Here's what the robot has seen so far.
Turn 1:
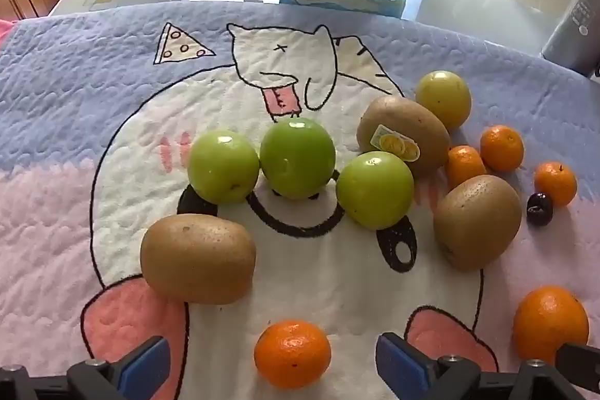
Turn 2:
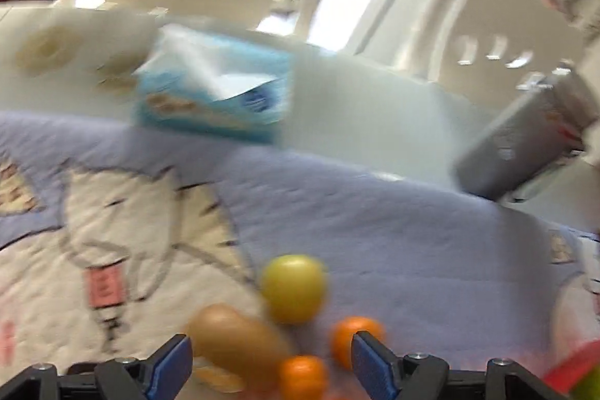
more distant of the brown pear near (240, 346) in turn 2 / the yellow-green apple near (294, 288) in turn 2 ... the yellow-green apple
